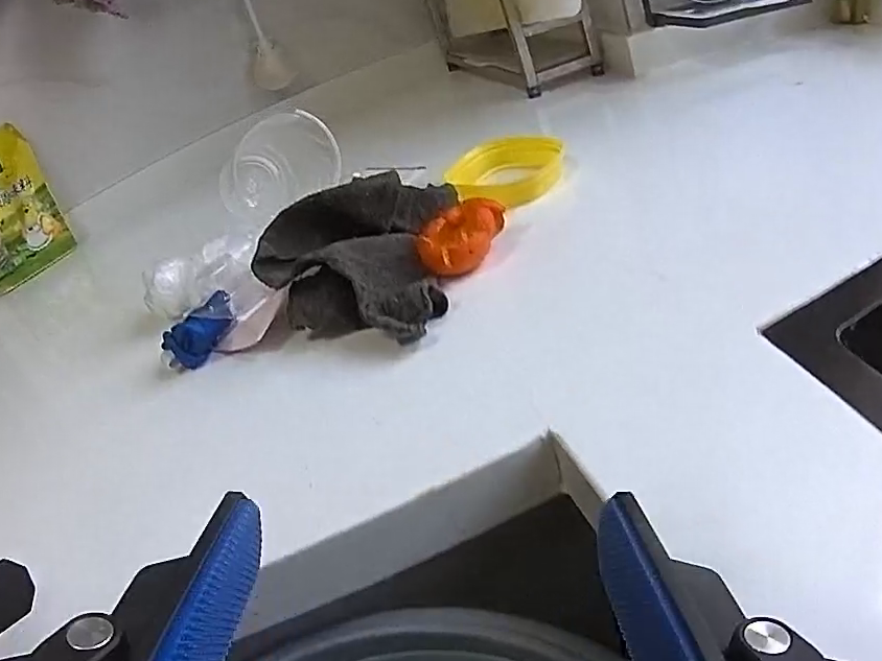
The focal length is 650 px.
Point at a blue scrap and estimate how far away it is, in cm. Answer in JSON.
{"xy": [196, 341], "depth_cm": 33.9}
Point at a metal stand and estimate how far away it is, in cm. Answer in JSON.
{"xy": [500, 2], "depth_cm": 51.3}
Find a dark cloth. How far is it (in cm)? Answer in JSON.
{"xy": [348, 263], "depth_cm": 30.9}
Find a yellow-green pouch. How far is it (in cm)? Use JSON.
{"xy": [14, 211], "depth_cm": 62.0}
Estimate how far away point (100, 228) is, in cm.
67.6
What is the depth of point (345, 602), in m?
0.26
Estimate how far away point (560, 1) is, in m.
0.43
